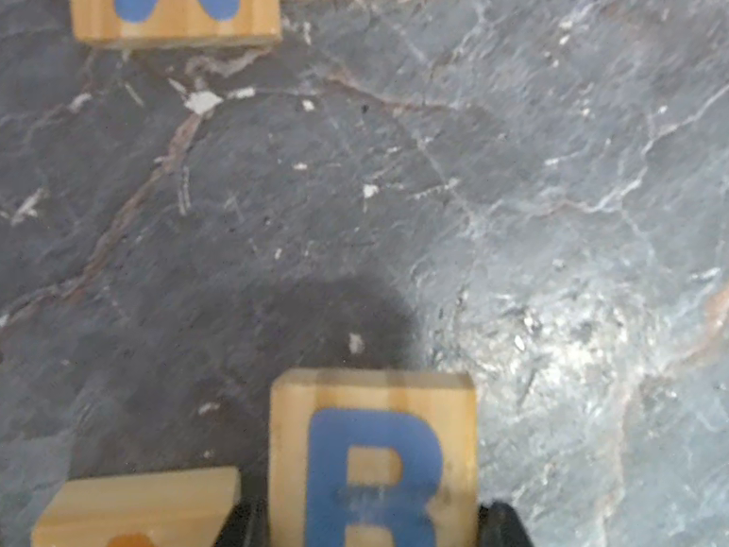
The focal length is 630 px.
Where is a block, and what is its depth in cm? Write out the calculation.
Pixel: (375, 438)
Edge pixels: (268, 496), (477, 501)
Apparent size = sqrt((477 - 268)**2 + (501 - 496)**2) = 209 px
Actual size ~ 2.9 cm
Distance from the camera = focal length * actual size / apparent size = 630 * 2.9 / 209 = 8.7 cm
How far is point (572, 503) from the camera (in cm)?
12.1
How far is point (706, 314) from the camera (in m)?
0.121
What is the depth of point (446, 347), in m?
0.115
